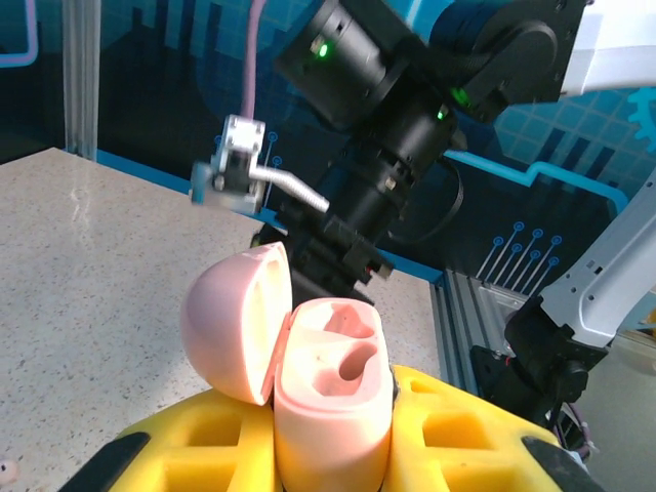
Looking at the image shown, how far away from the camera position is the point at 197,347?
63 millimetres

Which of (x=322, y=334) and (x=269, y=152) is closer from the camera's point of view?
(x=322, y=334)

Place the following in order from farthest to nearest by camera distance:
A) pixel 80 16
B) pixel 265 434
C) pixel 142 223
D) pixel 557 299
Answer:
pixel 80 16, pixel 142 223, pixel 557 299, pixel 265 434

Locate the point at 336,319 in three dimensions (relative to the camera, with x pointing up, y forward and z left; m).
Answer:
(-0.016, 0.089, -0.002)

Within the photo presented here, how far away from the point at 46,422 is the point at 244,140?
0.956 ft

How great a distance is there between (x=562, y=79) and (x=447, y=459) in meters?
0.26

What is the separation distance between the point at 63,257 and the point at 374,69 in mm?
445

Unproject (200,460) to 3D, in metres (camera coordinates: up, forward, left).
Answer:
(-0.031, 0.057, 0.018)

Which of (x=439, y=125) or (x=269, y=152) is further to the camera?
(x=269, y=152)

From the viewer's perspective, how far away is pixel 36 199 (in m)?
0.56

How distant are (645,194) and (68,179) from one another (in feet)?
2.46

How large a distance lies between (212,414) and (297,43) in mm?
201

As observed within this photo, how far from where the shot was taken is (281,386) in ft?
0.21

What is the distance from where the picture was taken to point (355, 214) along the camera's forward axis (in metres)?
0.25

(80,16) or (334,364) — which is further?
(80,16)

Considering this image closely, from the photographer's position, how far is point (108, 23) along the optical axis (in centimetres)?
65.3

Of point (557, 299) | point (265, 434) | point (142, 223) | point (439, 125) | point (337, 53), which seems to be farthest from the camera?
point (142, 223)

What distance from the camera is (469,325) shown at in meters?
0.63

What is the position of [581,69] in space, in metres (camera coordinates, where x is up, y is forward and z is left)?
(0.107, 0.241, -0.155)

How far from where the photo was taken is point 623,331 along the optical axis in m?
0.77

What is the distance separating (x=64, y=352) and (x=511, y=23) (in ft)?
1.47

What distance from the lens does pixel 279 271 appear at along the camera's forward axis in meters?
0.09

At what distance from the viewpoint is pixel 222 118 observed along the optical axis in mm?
702
